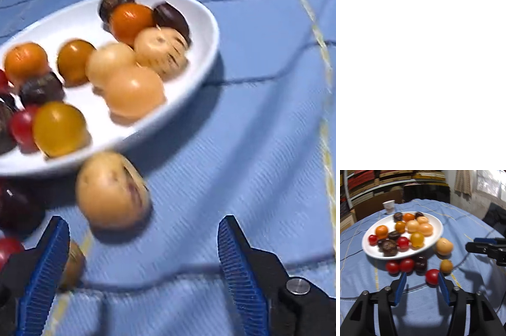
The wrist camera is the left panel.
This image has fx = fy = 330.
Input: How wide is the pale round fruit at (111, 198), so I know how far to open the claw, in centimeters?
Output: About 3.8 cm
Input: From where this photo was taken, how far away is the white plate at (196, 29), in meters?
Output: About 0.275 m
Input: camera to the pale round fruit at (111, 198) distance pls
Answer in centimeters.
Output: About 16.3 cm
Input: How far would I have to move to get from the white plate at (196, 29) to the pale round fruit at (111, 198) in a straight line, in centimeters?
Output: About 18.1 cm
